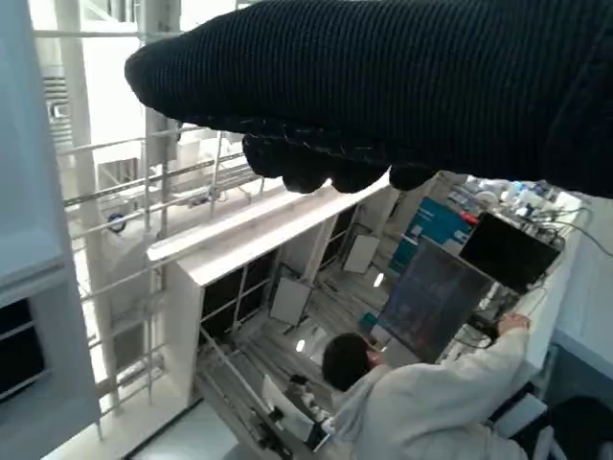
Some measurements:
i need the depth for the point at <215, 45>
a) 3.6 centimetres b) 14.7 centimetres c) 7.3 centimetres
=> c
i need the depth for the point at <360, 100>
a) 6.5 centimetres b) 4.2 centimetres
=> a
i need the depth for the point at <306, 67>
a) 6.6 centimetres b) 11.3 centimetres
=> a
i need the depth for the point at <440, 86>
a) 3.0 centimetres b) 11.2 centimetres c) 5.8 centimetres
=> c
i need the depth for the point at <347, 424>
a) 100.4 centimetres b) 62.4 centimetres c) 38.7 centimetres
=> a
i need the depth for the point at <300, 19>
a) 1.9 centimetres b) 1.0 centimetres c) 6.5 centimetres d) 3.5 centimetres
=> c
